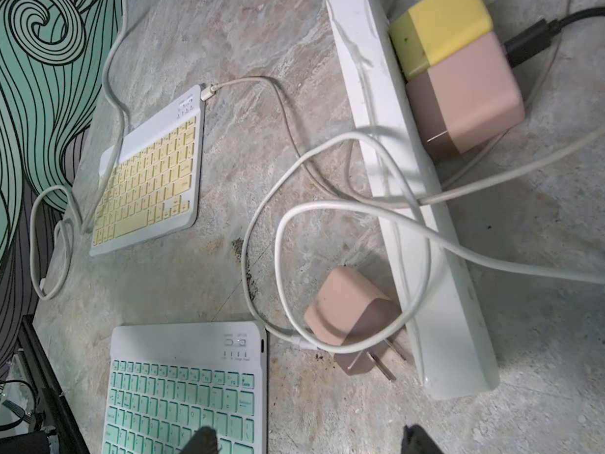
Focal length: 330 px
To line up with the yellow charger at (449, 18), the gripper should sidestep right.
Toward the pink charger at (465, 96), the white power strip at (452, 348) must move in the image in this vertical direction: up.
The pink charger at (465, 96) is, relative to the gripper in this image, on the right.
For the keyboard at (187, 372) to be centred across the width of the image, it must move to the right.
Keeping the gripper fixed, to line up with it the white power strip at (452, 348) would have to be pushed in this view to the left.
